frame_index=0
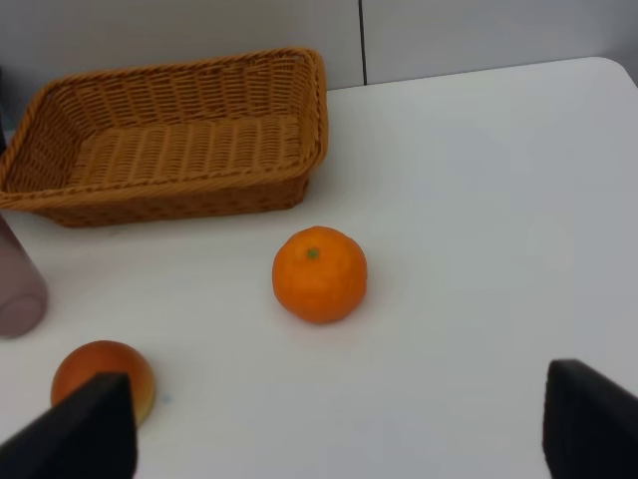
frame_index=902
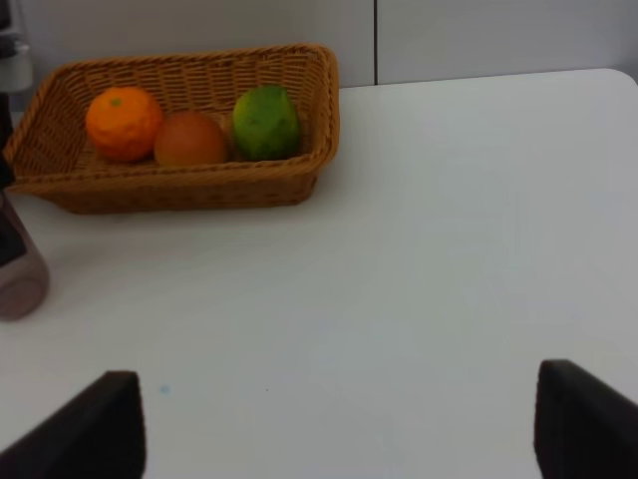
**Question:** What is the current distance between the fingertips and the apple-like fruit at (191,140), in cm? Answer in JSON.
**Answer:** {"answer_cm": 44.7}

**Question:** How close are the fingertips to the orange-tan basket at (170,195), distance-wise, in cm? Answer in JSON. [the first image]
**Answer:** {"answer_cm": 40.1}

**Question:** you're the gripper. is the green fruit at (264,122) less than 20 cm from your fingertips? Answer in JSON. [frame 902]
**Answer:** {"answer": false}

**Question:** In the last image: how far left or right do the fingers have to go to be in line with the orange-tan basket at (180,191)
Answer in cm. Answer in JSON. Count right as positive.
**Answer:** {"right_cm": -12.1}

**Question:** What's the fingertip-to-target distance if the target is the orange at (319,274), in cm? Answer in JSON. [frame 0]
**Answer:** {"answer_cm": 30.4}

